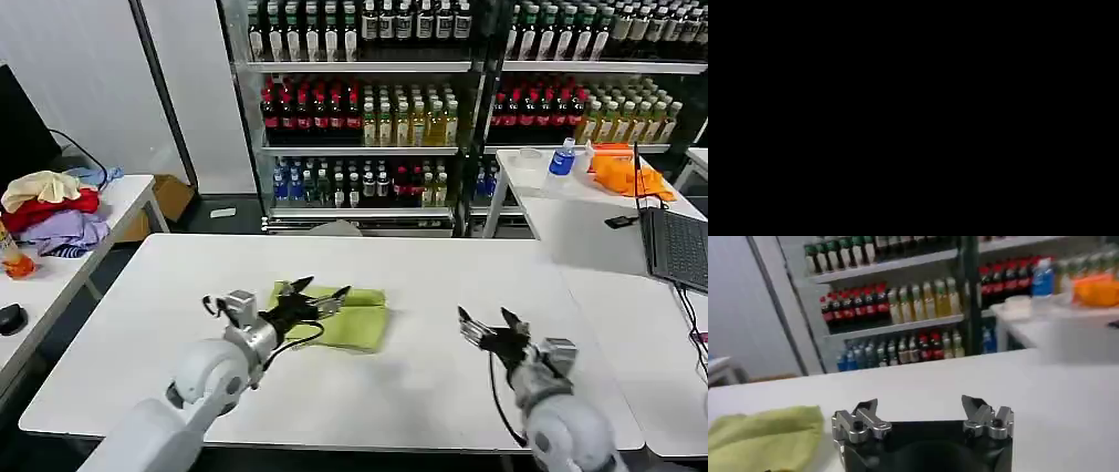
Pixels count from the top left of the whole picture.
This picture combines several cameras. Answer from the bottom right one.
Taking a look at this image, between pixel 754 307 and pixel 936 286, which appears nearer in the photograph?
pixel 936 286

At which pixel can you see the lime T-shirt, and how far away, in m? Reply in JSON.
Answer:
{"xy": [763, 435], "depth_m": 0.381}

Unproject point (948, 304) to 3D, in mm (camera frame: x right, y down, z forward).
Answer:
(190, -316, 1250)

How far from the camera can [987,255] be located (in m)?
1.357

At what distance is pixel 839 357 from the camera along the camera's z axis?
1431 mm

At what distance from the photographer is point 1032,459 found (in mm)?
282

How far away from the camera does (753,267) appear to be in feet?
5.846

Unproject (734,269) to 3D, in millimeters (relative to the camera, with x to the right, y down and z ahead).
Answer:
(-1554, -754, 1797)

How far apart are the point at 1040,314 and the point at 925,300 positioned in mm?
651

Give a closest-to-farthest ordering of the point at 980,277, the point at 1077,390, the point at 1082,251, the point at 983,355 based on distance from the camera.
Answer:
the point at 1077,390, the point at 983,355, the point at 980,277, the point at 1082,251

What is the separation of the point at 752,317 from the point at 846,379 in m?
1.966

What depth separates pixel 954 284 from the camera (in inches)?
47.76

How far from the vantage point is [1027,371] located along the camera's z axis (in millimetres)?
477

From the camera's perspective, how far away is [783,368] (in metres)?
2.181

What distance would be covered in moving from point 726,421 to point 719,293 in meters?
2.122

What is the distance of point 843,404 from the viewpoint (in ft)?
1.597

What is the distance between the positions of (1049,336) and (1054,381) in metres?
0.264

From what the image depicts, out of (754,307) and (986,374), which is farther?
(754,307)
